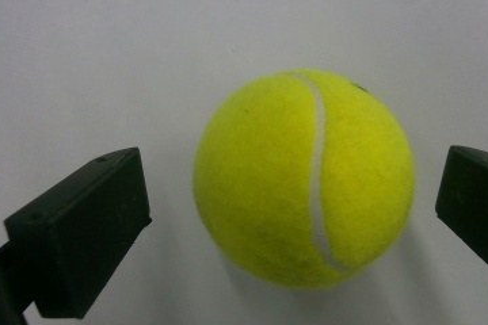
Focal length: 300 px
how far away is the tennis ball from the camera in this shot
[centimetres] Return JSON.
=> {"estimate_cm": 6.6}
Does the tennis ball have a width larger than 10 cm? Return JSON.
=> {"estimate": false}
